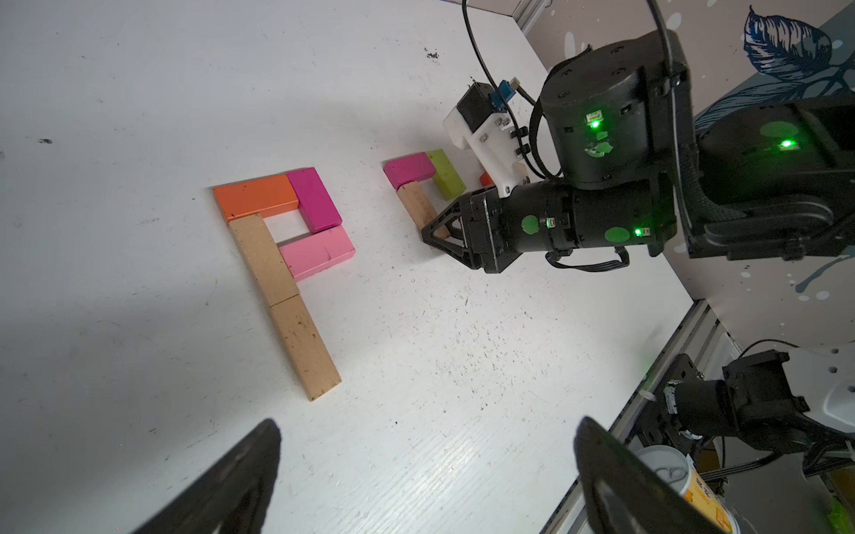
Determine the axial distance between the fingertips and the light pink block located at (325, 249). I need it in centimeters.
I'd say 18.3 cm.

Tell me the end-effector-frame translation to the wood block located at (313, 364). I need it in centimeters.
In the gripper frame, the offset from the fingertips to the wood block located at (313, 364) is 8.7 cm to the left, 8.3 cm down and 11.1 cm forward.

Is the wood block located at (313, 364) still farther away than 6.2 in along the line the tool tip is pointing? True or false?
False

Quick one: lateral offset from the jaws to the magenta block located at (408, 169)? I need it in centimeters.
Maybe 2.0 cm to the left.

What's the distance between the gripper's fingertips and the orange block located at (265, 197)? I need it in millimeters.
The orange block located at (265, 197) is 241 mm away.

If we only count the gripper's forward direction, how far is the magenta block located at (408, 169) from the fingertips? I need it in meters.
About 0.298 m, forward only.

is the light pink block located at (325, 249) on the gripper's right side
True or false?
False

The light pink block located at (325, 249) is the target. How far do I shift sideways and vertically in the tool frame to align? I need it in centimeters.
In the gripper frame, pointing the fingers straight at the light pink block located at (325, 249) calls for a shift of 9.0 cm to the left and 2.5 cm down.

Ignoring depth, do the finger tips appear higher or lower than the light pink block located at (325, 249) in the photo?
The finger tips are lower in the photo.

